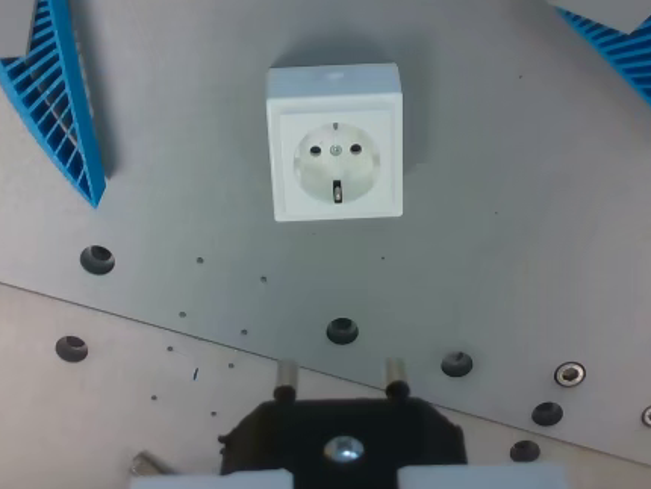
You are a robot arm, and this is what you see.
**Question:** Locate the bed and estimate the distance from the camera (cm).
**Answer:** This photo doesn't show any bed.

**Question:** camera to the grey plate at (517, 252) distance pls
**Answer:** 49.4 centimetres.

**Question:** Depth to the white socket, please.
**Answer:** 42.9 centimetres.

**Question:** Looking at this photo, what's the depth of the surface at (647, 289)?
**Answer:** 50.5 centimetres.

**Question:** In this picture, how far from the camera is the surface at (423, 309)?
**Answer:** 50.9 centimetres.

